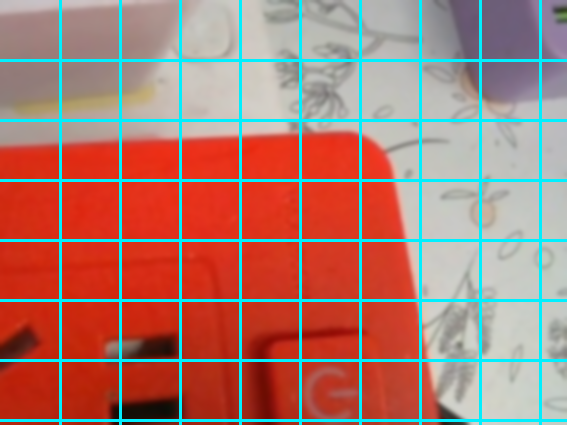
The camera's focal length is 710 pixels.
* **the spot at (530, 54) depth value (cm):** 21.1
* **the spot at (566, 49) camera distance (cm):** 20.7
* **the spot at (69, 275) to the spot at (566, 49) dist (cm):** 17.5
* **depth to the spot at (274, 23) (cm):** 21.2
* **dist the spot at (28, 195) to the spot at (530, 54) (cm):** 17.3
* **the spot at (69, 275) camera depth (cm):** 7.1
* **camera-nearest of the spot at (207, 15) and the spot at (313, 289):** spot at (313, 289)
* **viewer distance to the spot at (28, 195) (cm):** 7.2
